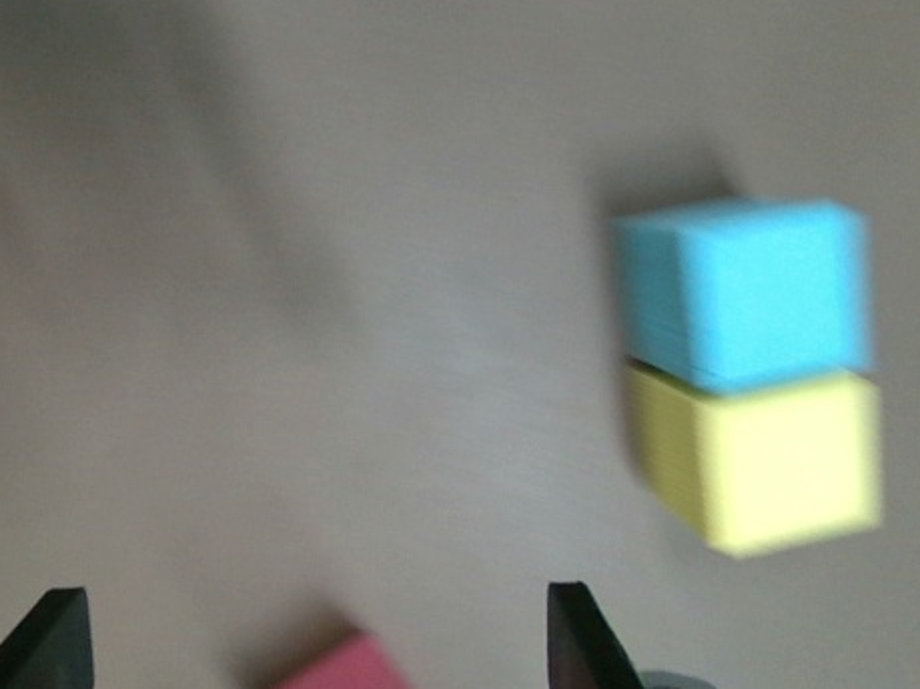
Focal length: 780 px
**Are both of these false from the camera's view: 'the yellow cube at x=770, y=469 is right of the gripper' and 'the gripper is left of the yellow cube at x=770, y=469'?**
No.

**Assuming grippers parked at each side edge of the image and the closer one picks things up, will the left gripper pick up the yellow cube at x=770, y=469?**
No.

